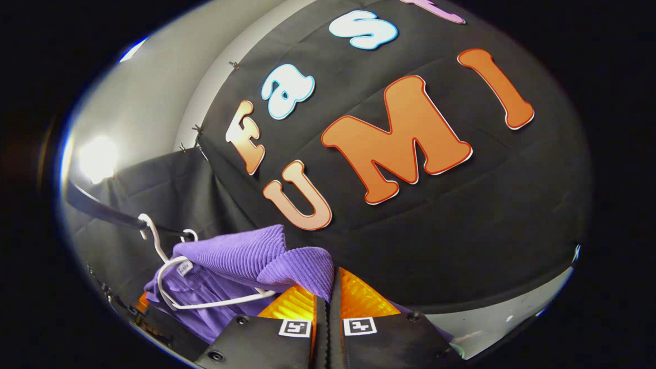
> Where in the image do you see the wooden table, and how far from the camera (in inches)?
can't see any wooden table
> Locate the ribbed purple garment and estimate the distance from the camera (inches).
column 246, row 260, 4.8 inches
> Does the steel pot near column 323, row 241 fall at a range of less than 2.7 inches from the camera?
can't see any steel pot
